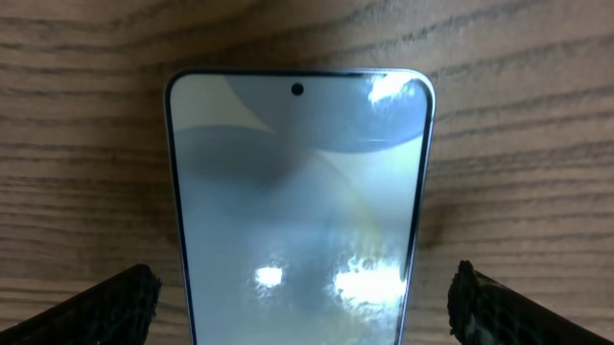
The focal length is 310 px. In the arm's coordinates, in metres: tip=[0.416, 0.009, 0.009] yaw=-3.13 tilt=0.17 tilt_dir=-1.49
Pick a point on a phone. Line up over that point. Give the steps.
Phone: at (299, 144)
Going straight down, the gripper lands at: (305, 262)
Offset right in the picture ≈ -0.003 m
Offset up in the picture ≈ 0.041 m
Picture right, in the arm's axes = (cos(yaw), sin(yaw)) = (cos(-3.13), sin(-3.13)) = (-1.000, -0.012)
Picture up, in the arm's axes = (-sin(yaw), cos(yaw)) = (0.012, -1.000)
Move = offset right · picture right + offset up · picture up = -0.003 · (-1.000, -0.012) + 0.041 · (0.012, -1.000) = (0.003, -0.041) m
New position = tip + move = (0.416, 0.009) + (0.003, -0.041) = (0.419, -0.032) m
Length of the move = √(0.003² + (-0.041)²) = 0.041 m
Lined up before moving (within 0.02 m)? 0.041 ≥ 0.02, so no
